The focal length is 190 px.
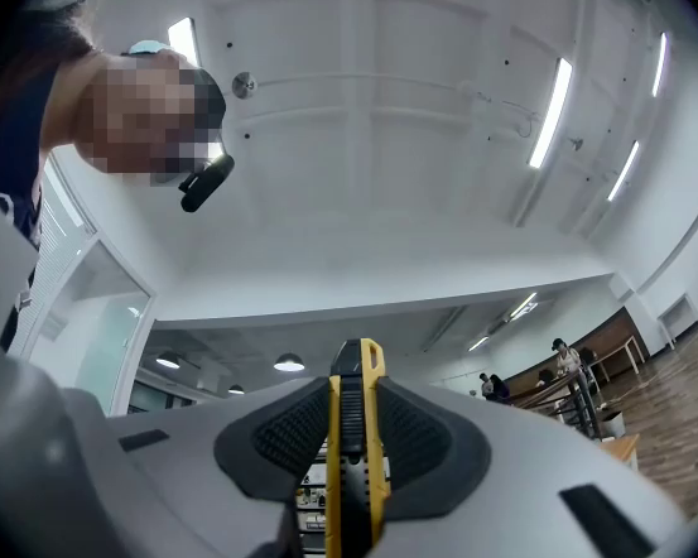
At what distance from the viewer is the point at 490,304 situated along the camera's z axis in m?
4.757

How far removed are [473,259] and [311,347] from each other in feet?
16.990

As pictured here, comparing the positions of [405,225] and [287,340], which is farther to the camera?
[287,340]

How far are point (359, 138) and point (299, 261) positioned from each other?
1660 mm

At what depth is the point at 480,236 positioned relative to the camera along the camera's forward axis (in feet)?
8.081

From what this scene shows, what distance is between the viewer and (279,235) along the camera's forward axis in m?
2.499

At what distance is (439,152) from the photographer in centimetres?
213.9

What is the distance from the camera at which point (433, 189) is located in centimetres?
254.3

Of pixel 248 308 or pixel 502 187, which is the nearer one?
pixel 248 308

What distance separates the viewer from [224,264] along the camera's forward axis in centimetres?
219.2

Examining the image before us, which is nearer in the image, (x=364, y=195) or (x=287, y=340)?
(x=364, y=195)

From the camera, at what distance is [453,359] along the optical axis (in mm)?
6587

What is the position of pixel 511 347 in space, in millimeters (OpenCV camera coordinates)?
(5509, 2286, 5057)

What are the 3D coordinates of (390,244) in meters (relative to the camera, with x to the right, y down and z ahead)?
(0.520, -0.437, 2.345)

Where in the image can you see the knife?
(355, 458)

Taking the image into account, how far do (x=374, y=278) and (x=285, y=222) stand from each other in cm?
159.5

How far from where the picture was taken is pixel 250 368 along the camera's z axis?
20.060 ft

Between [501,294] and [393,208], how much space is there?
188.6 centimetres
